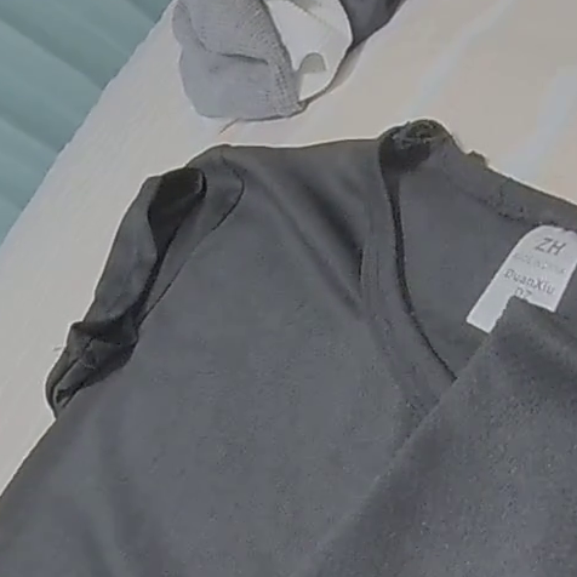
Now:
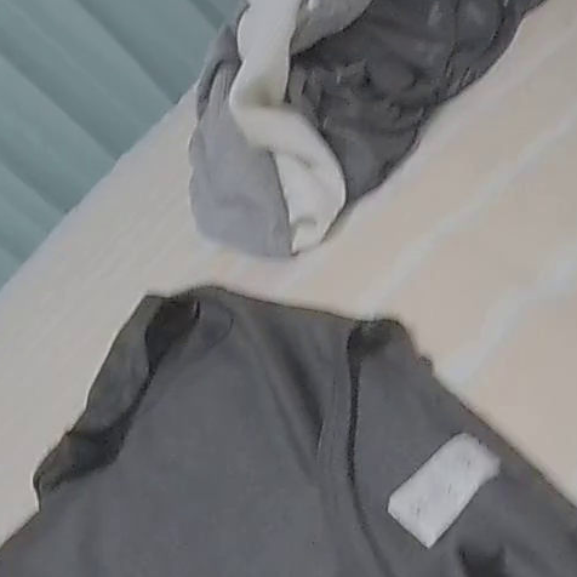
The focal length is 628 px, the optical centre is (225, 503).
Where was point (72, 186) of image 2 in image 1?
[68, 121]
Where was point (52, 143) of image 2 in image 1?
[45, 88]
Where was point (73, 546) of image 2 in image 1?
[95, 453]
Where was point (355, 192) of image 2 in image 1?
[362, 28]
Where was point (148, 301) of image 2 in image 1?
[149, 184]
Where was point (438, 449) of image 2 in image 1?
[513, 245]
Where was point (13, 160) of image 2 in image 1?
[2, 106]
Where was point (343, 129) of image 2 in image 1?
out of view
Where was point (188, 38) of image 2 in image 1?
out of view
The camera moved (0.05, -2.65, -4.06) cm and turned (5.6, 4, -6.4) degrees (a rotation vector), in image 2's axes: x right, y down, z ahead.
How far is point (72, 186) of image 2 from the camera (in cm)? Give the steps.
Match in image 1: (68, 121)
Lens distortion: too large to triangulate
Depth by eye ~ 146.4 cm
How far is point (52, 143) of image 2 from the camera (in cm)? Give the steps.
Match in image 1: (45, 88)
Lens distortion: too large to triangulate
Depth by eye ~ 139.2 cm
